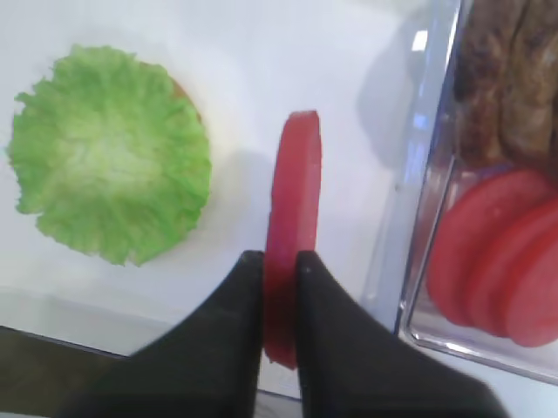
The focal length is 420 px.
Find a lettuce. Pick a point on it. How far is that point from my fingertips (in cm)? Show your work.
Where the fingertips would meet: pixel (279, 283), depth ≈ 12.2 cm
Lettuce: pixel (109, 147), depth ≈ 23.8 cm
Ahead = object depth - fingertip depth = 23.8 - 12.2 = 11.6 cm
Right of the fingertips ≈ -9.5 cm
Down from the fingertips ≈ -5.2 cm
Distance = sqrt(ahead^2 + right^2 + down^2) = sqrt(11.6^2 + (-9.5)^2 + (-5.2)^2) = 15.9 cm
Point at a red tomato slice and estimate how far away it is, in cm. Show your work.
Position in the image: (502, 198)
Edge pixels: (435, 305), (523, 170)
Apparent size = sqrt((523 - 435)^2 + (305 - 170)^2) = 161 px
Actual size ≈ 7.2 cm
Depth = focal length * actual size / apparent size = 420 * 7.2 / 161 = 18.8 cm
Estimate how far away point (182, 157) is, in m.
0.232
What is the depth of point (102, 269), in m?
0.273
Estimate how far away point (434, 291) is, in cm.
19.8
